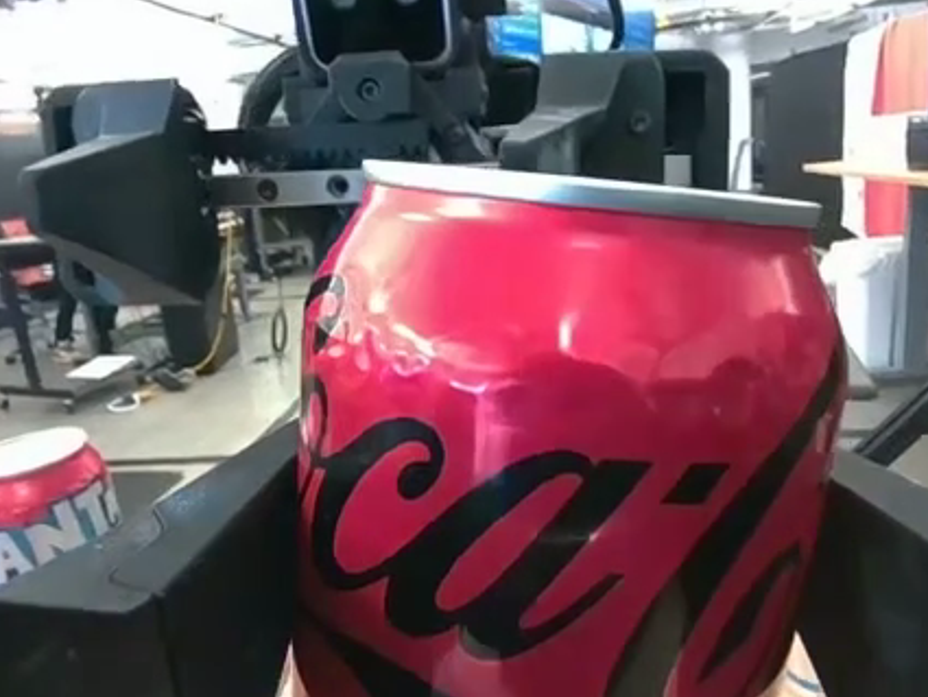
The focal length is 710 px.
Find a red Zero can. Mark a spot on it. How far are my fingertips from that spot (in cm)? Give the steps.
Where the fingertips would meet: at (539, 451), depth: about 11.0 cm
Red Zero can: at (577, 352), depth: about 6.7 cm
Forward = object depth - fingertip depth = 6.7 - 11.0 = -4.3 cm
Right of the fingertips: about 0.0 cm
Down from the fingertips: about -1.7 cm
Distance = sqrt(forward^2 + right^2 + down^2) = sqrt((-4.3)^2 + 0.0^2 + (-1.7)^2) = 4.6 cm
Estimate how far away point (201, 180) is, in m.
0.19
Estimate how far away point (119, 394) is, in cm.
406.0
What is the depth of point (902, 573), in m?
0.07
